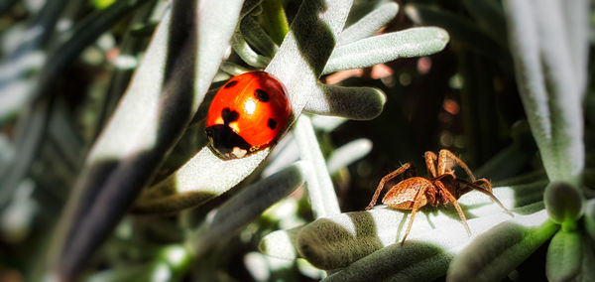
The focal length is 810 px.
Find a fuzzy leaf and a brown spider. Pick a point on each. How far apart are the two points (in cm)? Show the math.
Fuzzy leaf: at (393, 223), depth: about 6.1 cm
Brown spider: at (431, 187), depth: about 6.5 cm
Difference across the image: about 0.4 cm
Depth difference = 6.5 - 6.1 = 0.4 cm
Total distance = sqrt(difference across the image^2 + depth difference^2) = sqrt(0.4^2 + 0.4^2) = 0.6 cm
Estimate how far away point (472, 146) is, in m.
0.09
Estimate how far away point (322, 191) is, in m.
0.07
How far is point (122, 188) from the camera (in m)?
0.05
